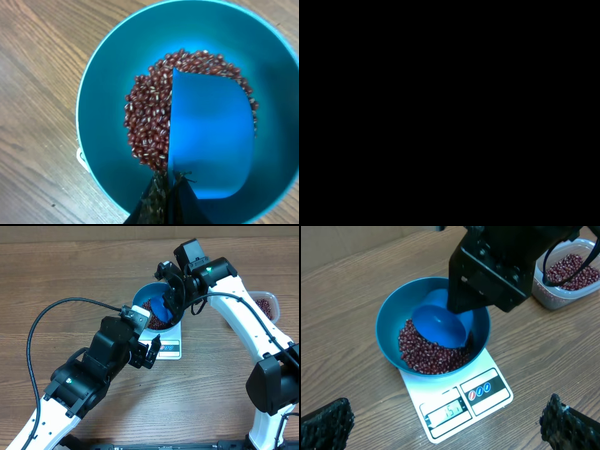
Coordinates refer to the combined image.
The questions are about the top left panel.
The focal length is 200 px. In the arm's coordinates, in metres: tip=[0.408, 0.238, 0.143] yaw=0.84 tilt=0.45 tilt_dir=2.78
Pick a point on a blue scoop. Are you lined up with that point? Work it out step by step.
Blue scoop: at (213, 137)
Spot straight below the gripper: (195, 138)
Gap right in the image ≈ 0.018 m
Gap up in the image ≈ 0.022 m
Image right, in the arm's axes = (cos(yaw), sin(yaw)) = (cos(0.84), sin(0.84)) = (0.667, 0.745)
Image up, in the arm's axes = (-sin(yaw), cos(yaw)) = (-0.745, 0.667)
Move = gap right × image right + gap up × image up = 0.018 × (0.667, 0.745) + 0.022 × (-0.745, 0.667) = (-0.004, 0.028) m
Goal = tip + move = (0.408, 0.238) + (-0.004, 0.028) = (0.404, 0.266) m
Length of the move = √((-0.004)² + 0.028²) = 0.028 m
Lined up (within 0.02 m)? 0.028 ≥ 0.02, so no
